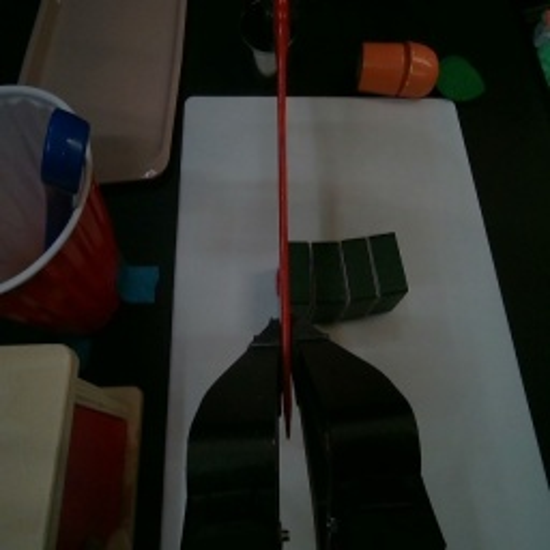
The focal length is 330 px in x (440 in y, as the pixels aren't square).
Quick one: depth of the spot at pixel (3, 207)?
216 millimeters.
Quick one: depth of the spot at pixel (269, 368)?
92 millimeters.
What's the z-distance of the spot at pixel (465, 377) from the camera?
239 millimeters.
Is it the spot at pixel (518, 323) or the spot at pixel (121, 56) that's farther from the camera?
The spot at pixel (121, 56).
